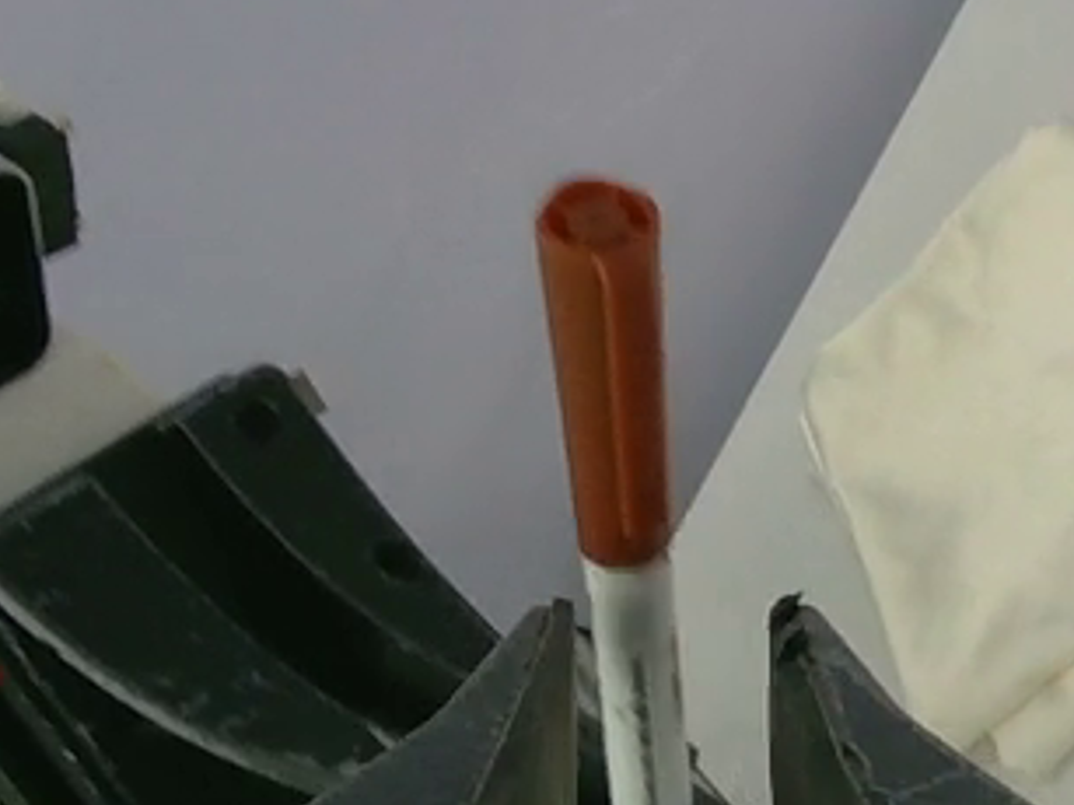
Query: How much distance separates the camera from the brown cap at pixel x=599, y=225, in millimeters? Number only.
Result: 127
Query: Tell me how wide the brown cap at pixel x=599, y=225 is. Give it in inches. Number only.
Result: 0.4
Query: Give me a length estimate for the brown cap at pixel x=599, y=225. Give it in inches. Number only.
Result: 1.6
